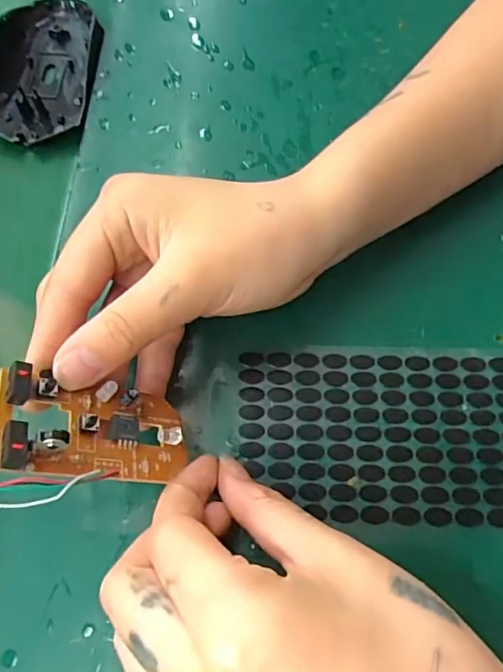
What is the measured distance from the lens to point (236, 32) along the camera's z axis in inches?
12.22

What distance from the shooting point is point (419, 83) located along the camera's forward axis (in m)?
0.228

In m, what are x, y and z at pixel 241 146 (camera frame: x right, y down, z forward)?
(-0.006, -0.103, 0.282)

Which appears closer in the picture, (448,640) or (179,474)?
(448,640)

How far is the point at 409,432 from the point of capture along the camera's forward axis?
0.738 feet

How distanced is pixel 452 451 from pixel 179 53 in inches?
10.43

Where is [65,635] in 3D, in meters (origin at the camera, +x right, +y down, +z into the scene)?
(-0.069, 0.111, 0.197)

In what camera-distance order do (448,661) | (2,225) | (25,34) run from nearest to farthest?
(448,661) < (2,225) < (25,34)

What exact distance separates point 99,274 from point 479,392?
0.167 metres

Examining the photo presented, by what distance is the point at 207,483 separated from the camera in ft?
0.648

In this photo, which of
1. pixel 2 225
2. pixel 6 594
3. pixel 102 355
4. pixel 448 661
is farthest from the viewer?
pixel 2 225

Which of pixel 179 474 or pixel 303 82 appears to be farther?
pixel 303 82

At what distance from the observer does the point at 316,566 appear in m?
0.165

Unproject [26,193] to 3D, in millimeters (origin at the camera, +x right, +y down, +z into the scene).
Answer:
(-125, -79, 286)

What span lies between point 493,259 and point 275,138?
0.129 m

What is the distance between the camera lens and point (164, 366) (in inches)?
8.42

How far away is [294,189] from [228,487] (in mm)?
117

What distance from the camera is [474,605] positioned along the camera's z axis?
0.657 ft

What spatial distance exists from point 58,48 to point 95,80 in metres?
0.046

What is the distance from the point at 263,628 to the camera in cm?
13.6

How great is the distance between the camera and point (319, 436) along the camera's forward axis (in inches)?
8.82

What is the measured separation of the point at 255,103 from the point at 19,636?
277 mm

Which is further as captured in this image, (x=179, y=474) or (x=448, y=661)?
(x=179, y=474)
